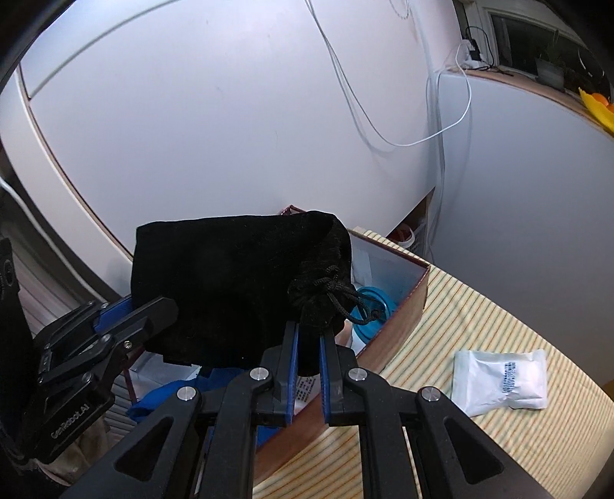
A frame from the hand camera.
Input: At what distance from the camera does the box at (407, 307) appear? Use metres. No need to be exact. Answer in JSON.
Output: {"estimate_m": 0.18}
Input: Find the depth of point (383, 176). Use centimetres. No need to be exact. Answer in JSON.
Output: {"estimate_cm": 40}
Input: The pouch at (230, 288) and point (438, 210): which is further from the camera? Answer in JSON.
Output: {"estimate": "point (438, 210)"}
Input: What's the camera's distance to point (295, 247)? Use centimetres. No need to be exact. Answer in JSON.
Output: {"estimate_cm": 13}
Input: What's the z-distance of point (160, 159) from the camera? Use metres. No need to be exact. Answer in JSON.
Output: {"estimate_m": 0.18}
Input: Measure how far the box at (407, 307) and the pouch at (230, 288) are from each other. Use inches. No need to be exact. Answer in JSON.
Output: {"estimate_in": 5}
